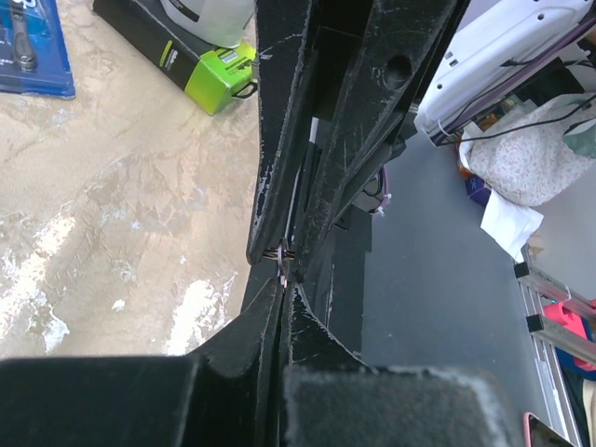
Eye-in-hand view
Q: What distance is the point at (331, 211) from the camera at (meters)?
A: 0.125 meters.
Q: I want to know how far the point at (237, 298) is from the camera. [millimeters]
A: 367 millimeters.
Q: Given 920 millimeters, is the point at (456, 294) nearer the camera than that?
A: Yes.
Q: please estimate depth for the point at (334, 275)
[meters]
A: 0.447 meters.
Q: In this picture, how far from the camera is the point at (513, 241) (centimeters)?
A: 76.6 centimeters.
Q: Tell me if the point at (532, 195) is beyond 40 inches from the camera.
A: No.
